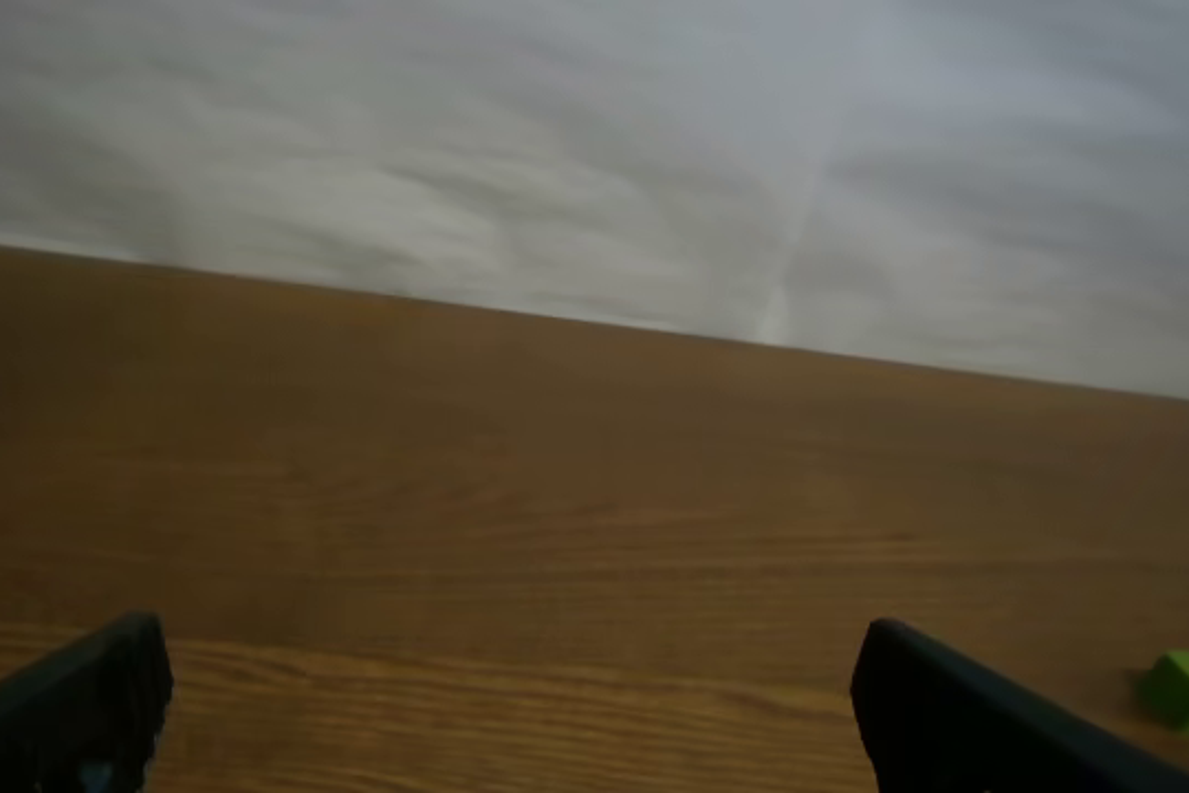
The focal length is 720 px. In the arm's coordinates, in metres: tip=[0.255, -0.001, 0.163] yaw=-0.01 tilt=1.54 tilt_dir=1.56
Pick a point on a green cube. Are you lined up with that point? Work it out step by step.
Green cube: at (1181, 686)
Where the gripper would land if it went straight down: below the picture
Error right in the picture ≈ 0.331 m
Error up in the picture ≈ 0.179 m
Picture right, in the arm's axes = (cos(yaw), sin(yaw)) = (cos(-0.01), sin(-0.01)) = (1.000, -0.010)
Picture up, in the arm's axes = (-sin(yaw), cos(yaw)) = (0.010, 1.000)
Move = error right × picture right + error up × picture up = 0.331 × (1.000, -0.010) + 0.179 × (0.010, 1.000) = (0.333, 0.176) m
Target = tip + move = (0.255, -0.001) + (0.333, 0.176) = (0.588, 0.175) m
Distance to move = √(0.333² + 0.176²) = 0.377 m
Lined up (within 0.02 m)? 0.377 ≥ 0.02, so no
